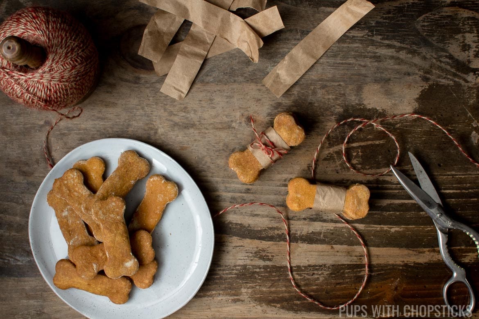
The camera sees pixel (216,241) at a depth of 52 centimetres.
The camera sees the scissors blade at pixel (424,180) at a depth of 51 centimetres.
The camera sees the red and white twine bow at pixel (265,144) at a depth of 49 centimetres.
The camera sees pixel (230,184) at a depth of 52 centimetres.
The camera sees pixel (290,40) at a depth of 51 centimetres.
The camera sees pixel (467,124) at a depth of 52 centimetres.
